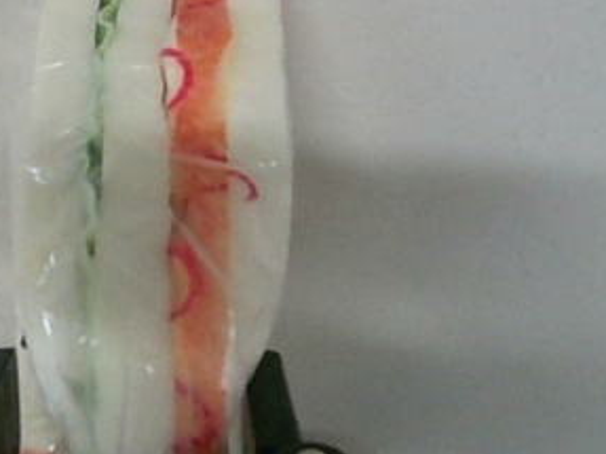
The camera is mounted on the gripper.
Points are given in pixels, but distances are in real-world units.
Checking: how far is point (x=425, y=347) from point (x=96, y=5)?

about 13 cm

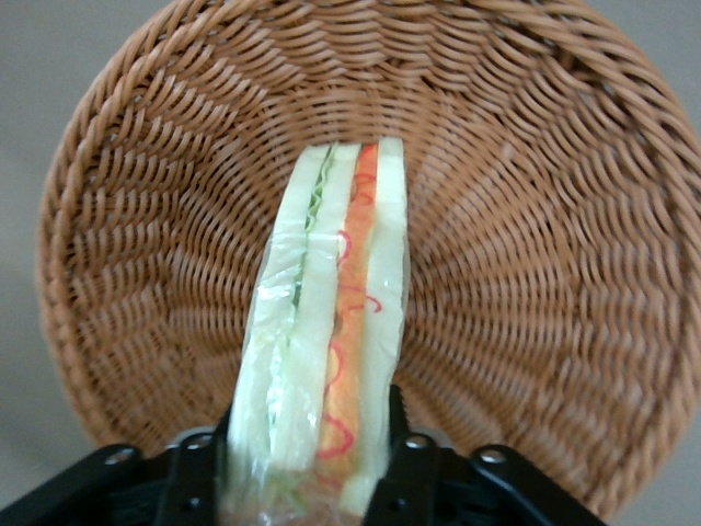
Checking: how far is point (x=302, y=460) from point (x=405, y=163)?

about 14 cm

